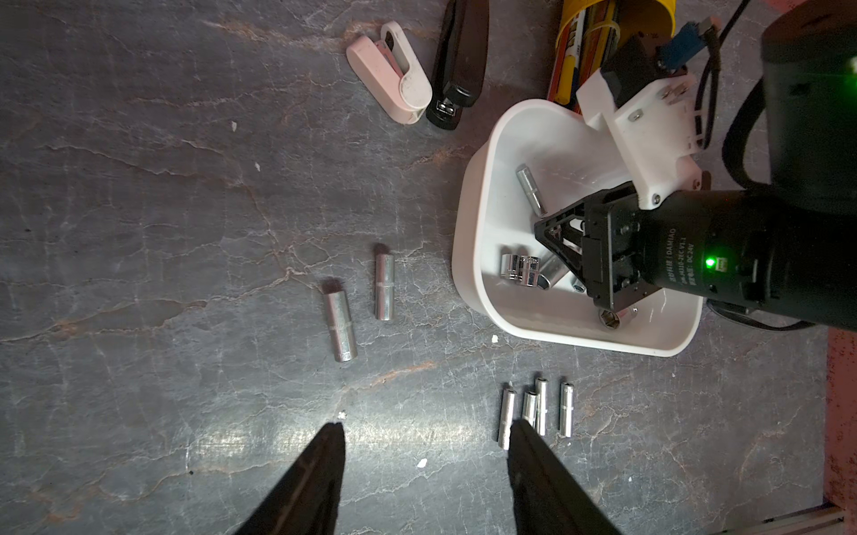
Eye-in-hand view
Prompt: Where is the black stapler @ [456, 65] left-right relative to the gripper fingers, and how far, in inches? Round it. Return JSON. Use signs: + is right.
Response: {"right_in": 1}

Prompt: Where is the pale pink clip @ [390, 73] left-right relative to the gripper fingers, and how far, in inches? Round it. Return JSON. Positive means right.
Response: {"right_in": -1}

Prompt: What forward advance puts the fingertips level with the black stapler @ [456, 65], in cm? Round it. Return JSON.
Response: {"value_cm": 20}

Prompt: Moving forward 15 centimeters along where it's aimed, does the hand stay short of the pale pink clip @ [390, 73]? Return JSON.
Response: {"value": true}

